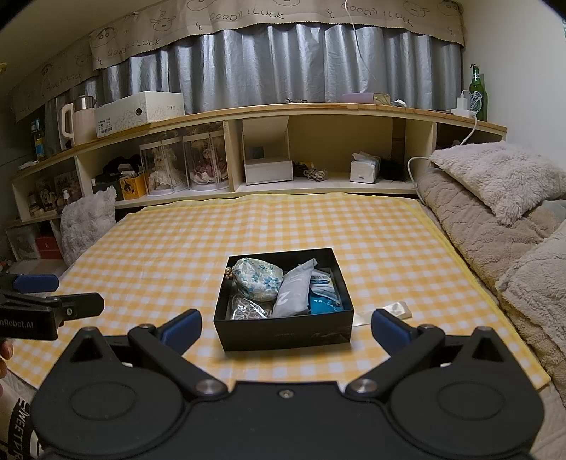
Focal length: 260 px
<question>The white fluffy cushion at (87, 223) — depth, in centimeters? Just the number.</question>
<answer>79</answer>
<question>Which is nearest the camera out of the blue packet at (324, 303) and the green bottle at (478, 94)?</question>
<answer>blue packet</answer>
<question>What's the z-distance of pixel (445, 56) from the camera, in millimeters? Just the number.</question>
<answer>825</answer>
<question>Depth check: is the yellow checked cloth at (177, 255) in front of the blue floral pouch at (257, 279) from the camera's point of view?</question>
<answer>No.</answer>
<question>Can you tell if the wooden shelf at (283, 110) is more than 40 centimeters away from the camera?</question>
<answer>Yes.</answer>
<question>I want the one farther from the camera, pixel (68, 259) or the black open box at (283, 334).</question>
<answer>pixel (68, 259)</answer>
